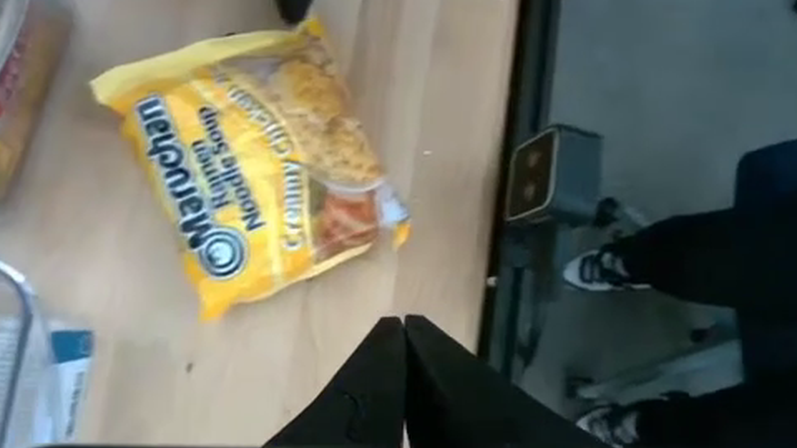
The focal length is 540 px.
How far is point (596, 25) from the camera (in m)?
1.288
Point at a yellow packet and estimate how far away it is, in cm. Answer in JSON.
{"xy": [241, 128], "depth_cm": 24.9}
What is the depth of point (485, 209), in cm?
30.9
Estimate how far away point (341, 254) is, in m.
0.267
